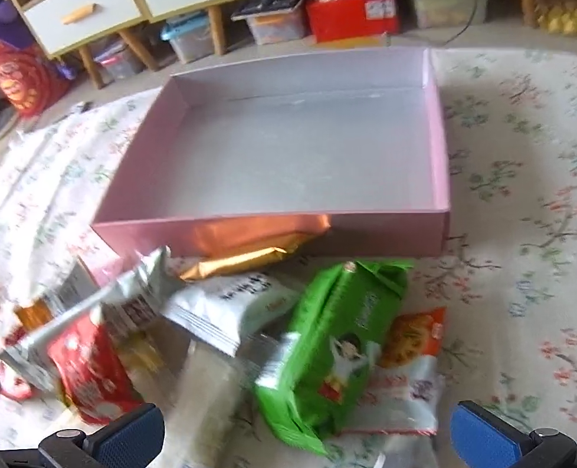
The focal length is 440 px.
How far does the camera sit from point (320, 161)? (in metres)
It's 0.358m away.
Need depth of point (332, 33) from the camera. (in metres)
I'd say 1.101m.
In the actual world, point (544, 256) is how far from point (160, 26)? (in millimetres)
It comes to 1278mm.
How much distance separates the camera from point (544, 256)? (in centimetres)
25.7cm.
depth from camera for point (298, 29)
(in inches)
Approximately 44.8in.
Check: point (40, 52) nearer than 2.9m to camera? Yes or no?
yes
